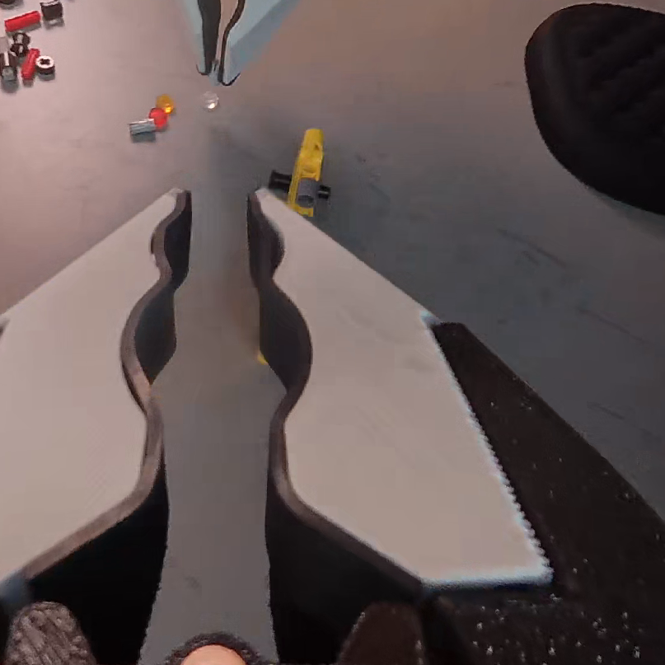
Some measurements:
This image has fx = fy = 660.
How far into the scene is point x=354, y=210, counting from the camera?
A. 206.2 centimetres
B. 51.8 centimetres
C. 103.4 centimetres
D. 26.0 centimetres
D
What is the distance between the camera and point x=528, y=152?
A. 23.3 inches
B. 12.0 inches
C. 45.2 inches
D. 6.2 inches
B
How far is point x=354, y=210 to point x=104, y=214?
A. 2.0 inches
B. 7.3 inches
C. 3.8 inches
C
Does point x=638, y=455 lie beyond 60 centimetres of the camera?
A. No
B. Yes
A
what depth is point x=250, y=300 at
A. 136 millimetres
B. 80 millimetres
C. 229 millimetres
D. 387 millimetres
C
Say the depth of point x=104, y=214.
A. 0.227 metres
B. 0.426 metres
A
